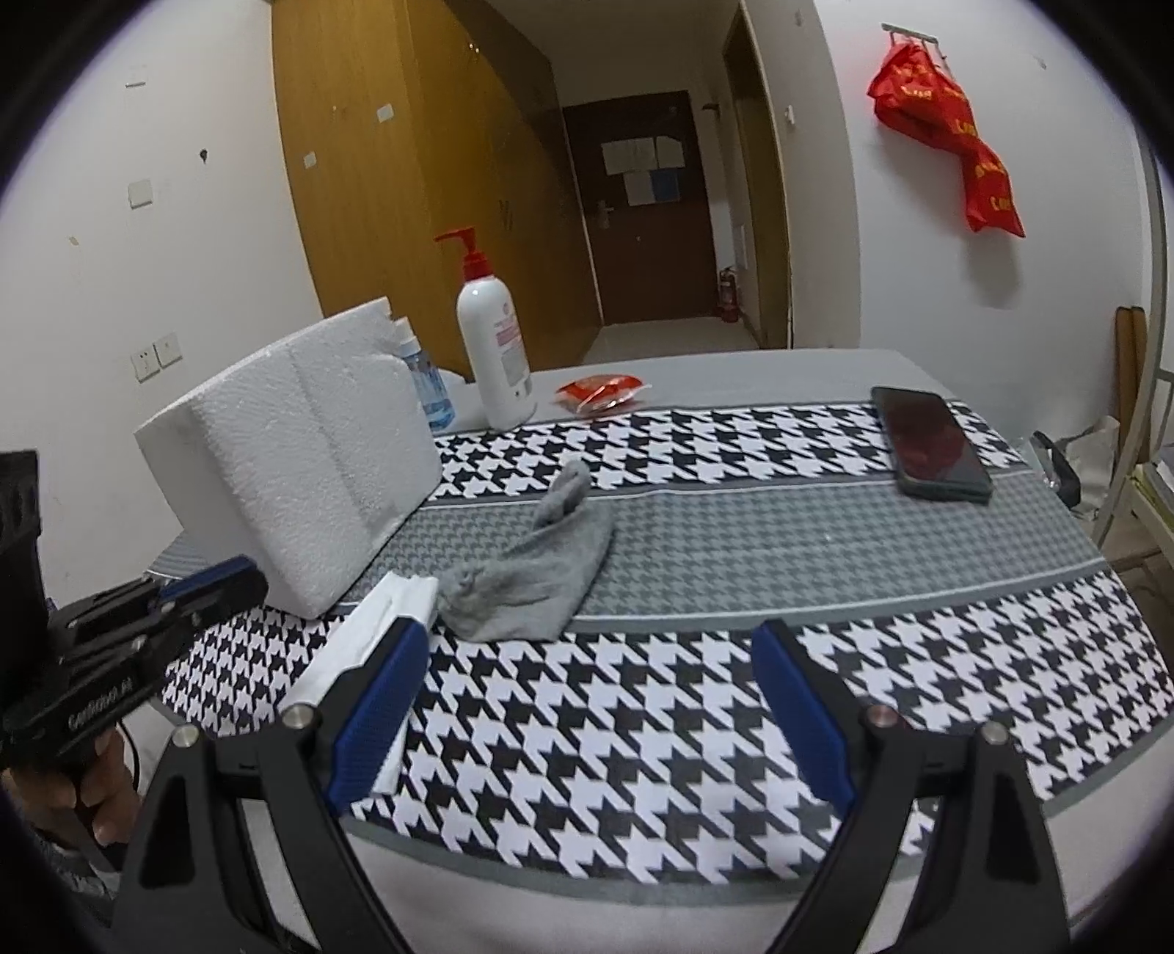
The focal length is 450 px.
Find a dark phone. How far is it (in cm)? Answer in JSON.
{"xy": [939, 465], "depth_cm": 24.1}
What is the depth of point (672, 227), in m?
3.18
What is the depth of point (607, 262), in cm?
345.2
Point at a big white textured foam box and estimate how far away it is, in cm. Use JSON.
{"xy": [299, 455], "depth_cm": 22.7}
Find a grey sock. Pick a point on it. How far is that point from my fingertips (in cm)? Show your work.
Where the fingertips would meet: pixel (591, 623), depth ≈ 12.9 cm
Grey sock: pixel (523, 594), depth ≈ 22.6 cm
Ahead = object depth − fingertip depth = 22.6 − 12.9 = 9.7 cm
Right of the fingertips ≈ -3.4 cm
Down from the fingertips ≈ 1.2 cm
Straight-line distance = √(ahead² + right² + down²) = √(9.7² + (-3.4)² + 1.2²) = 10.3 cm
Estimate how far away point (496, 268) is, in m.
1.68
